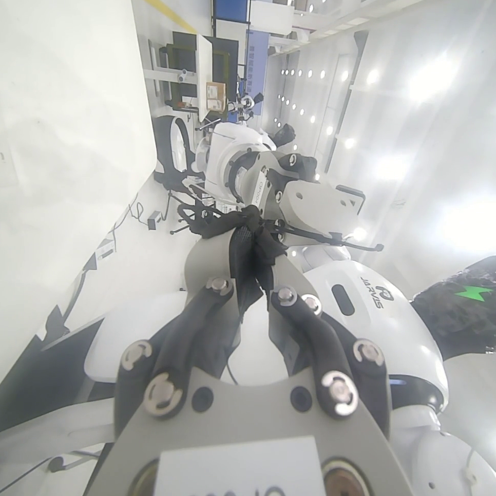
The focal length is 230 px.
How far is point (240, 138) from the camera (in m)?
0.29
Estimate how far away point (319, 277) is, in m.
0.49
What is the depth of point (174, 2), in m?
2.83
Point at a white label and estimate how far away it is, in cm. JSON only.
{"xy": [278, 474], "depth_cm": 4.9}
